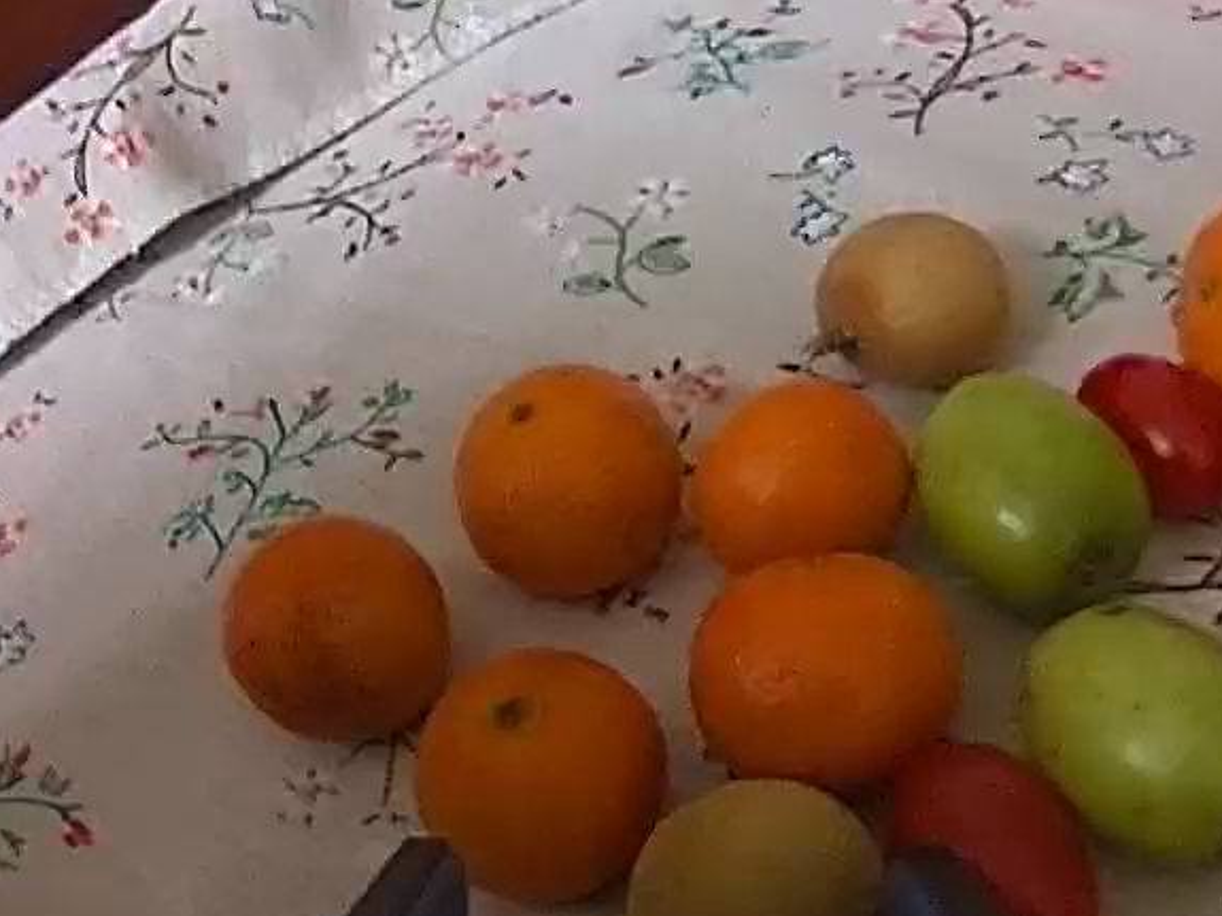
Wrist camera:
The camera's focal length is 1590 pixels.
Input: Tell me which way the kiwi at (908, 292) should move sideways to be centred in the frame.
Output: left
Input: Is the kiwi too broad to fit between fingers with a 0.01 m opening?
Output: Yes.
